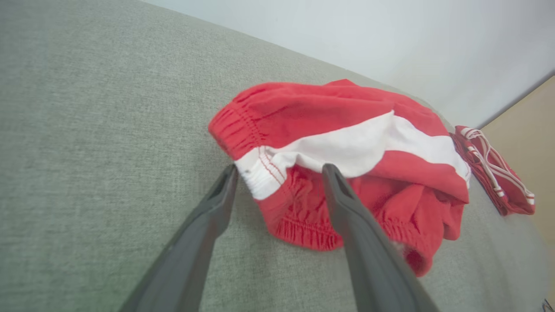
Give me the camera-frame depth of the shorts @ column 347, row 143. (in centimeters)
12.0 centimeters
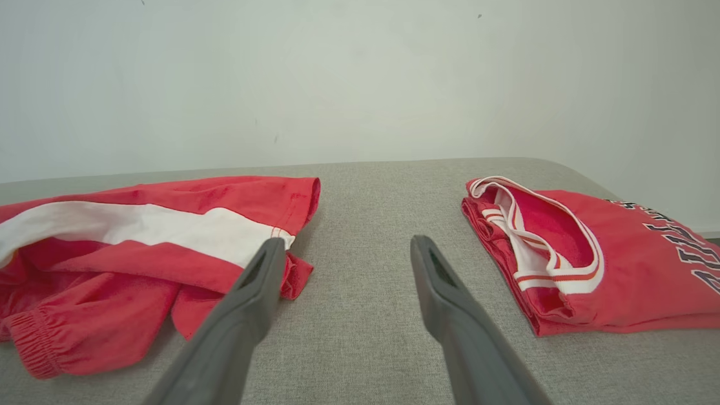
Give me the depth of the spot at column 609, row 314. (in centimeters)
19.0 centimeters
